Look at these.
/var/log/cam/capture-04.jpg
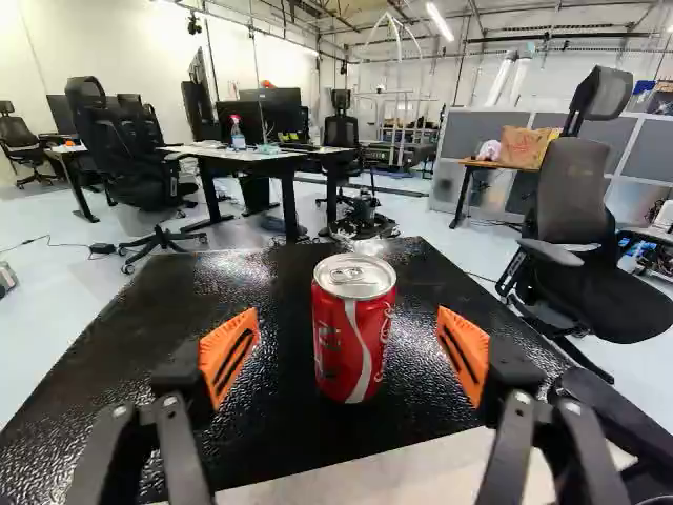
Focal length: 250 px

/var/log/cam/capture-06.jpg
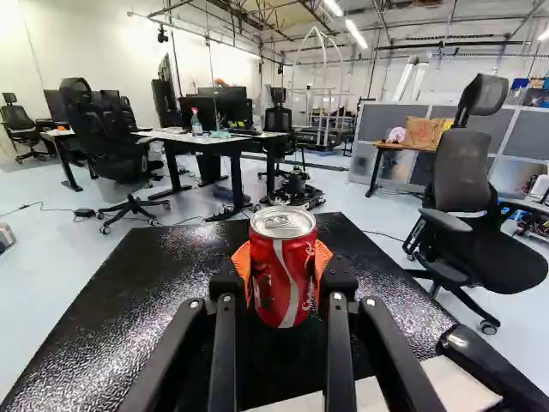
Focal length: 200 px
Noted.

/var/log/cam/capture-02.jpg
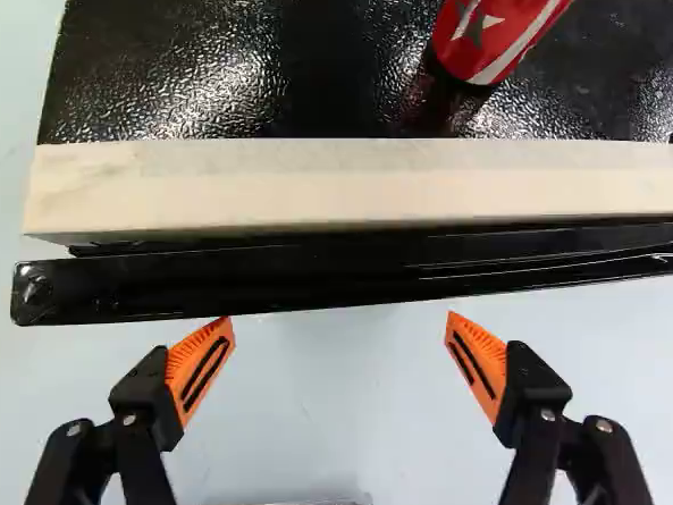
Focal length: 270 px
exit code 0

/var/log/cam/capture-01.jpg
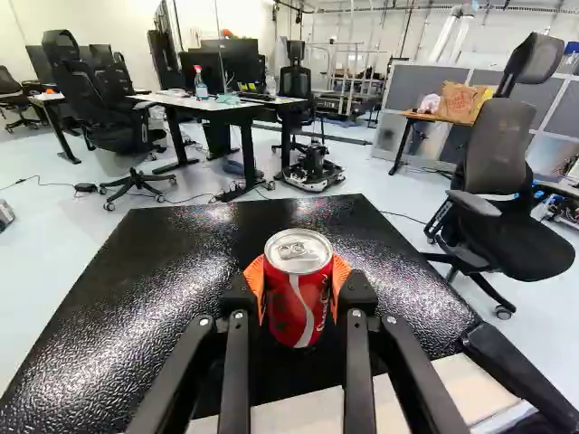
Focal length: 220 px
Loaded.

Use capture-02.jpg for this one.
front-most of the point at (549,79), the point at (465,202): point at (465,202)
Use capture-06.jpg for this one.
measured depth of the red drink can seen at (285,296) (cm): 17.2
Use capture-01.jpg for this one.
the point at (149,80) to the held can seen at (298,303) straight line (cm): 658.7
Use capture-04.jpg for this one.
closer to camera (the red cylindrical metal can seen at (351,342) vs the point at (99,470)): point at (99,470)
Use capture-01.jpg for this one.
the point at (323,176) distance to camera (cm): 231.3
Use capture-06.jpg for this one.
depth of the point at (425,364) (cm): 20.1
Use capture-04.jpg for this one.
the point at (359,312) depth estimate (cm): 14.6
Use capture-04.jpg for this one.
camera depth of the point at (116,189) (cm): 158.0
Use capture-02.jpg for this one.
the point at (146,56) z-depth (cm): 15.5
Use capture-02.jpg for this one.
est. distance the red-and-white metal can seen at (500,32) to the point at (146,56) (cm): 19.2
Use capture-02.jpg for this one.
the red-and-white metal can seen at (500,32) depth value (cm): 13.8
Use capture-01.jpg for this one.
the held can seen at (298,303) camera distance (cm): 17.1
